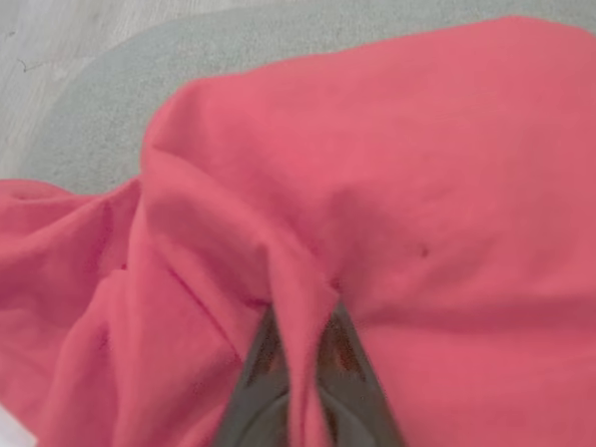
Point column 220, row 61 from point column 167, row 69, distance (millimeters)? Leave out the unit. 28
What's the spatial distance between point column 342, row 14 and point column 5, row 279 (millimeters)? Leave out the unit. 193
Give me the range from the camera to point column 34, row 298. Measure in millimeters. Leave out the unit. 141
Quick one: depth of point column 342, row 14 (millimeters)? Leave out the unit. 250
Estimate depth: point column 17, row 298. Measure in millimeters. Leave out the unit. 140
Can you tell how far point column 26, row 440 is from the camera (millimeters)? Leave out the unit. 111
